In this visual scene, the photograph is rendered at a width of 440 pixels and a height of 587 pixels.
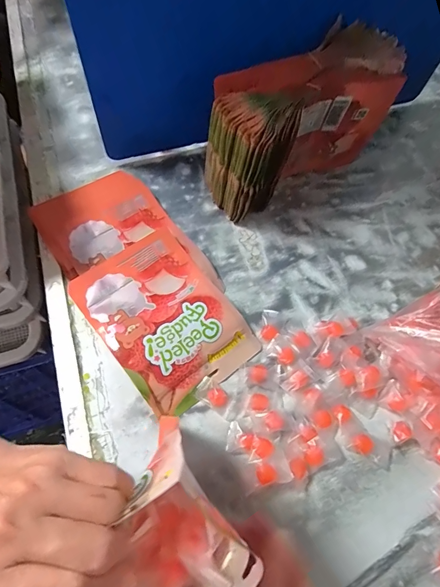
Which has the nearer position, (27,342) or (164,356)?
(164,356)

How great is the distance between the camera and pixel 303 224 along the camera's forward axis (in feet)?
1.856

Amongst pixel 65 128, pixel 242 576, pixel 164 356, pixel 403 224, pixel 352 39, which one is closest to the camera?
pixel 242 576

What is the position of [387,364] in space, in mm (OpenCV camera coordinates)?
(210, 90, 445)

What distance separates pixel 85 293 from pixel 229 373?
0.687 feet

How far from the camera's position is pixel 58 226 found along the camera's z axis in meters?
0.521

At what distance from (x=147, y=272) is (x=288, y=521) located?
34.3 centimetres

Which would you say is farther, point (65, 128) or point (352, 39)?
point (65, 128)

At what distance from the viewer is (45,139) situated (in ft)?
2.033

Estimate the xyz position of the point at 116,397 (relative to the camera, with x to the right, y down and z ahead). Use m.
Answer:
(-0.125, 0.126, 0.424)

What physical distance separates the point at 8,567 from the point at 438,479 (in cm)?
43.9

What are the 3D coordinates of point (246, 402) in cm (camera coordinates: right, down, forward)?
(3.2, 13.1, 42.2)

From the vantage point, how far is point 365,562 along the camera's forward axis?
359 millimetres

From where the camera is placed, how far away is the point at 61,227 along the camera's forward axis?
521 mm

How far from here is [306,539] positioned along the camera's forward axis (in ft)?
1.215

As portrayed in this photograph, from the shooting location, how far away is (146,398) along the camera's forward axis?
0.411 meters

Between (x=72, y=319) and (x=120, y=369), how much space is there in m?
0.097

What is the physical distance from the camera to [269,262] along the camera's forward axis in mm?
530

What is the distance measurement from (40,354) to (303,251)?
0.518 meters

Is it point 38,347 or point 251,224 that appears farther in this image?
point 38,347

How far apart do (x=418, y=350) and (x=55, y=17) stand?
38.37 inches

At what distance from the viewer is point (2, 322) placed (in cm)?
56.1

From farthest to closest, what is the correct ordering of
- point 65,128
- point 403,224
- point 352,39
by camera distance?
point 65,128 > point 403,224 > point 352,39
